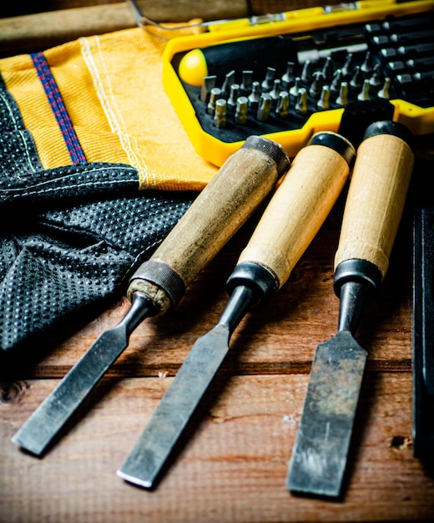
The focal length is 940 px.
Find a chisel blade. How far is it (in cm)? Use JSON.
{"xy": [328, 418], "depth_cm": 49.2}
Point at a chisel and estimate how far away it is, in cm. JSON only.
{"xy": [353, 295], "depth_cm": 53.4}
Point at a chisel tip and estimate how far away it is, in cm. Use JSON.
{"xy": [134, 479], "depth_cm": 47.8}
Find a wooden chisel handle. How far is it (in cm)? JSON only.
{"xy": [211, 221], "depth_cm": 55.7}
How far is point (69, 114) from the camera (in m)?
0.676
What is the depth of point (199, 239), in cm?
55.1
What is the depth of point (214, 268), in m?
0.594
